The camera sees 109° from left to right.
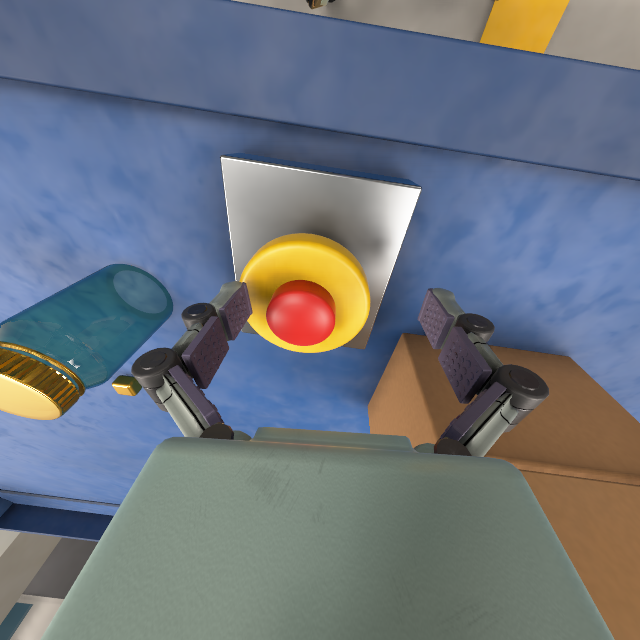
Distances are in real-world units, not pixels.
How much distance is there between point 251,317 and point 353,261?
80 millimetres

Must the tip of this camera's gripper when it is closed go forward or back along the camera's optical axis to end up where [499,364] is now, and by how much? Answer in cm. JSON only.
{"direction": "back", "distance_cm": 5.3}

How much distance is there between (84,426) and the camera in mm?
491

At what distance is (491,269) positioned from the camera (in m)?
0.208

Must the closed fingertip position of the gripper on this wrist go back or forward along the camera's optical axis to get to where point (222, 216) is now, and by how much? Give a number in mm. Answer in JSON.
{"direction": "forward", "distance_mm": 58}

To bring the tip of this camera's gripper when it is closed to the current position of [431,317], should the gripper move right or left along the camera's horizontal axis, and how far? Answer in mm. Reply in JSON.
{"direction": "right", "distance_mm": 53}

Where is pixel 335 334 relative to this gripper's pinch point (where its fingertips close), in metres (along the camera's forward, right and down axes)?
(0.026, 0.003, 0.023)

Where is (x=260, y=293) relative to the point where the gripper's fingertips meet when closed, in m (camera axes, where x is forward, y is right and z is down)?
(0.008, -0.047, -0.005)

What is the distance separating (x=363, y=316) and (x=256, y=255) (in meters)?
0.078

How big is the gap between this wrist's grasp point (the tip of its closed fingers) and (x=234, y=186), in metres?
0.101

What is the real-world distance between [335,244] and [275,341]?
8.5cm

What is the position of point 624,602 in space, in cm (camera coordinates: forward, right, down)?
(10.9, 14.7, 13.6)

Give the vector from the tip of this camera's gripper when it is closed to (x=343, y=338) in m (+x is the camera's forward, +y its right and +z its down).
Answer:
(0.027, 0.009, 0.026)

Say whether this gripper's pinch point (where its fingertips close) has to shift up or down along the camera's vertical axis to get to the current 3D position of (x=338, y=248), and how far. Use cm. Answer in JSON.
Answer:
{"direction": "up", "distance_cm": 3.0}

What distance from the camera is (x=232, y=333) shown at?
123mm

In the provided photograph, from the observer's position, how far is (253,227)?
0.166m

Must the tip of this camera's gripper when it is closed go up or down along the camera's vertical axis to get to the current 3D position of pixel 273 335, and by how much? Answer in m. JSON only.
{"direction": "down", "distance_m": 0.024}

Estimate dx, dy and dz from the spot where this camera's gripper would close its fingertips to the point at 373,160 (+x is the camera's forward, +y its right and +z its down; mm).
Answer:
(25, 30, -103)

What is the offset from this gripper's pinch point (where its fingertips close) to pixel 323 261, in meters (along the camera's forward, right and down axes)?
(-0.009, -0.006, -0.021)

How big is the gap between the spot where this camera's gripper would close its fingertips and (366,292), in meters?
0.021
